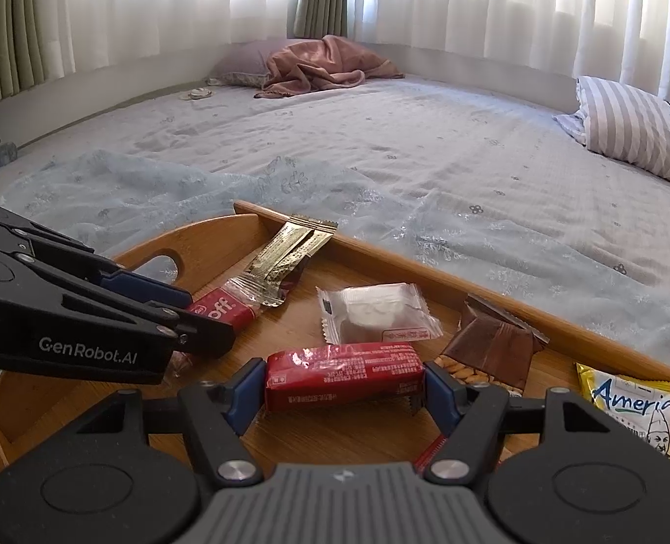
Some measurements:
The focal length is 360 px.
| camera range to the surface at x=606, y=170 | 553 mm |
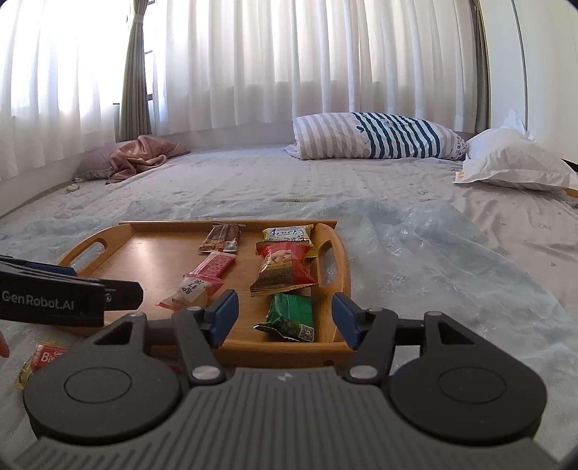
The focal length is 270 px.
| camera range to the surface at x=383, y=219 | 414 mm |
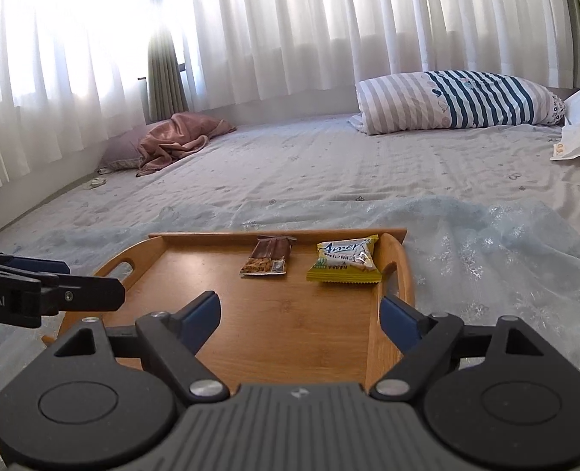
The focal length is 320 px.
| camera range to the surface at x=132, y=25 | 1282 mm |
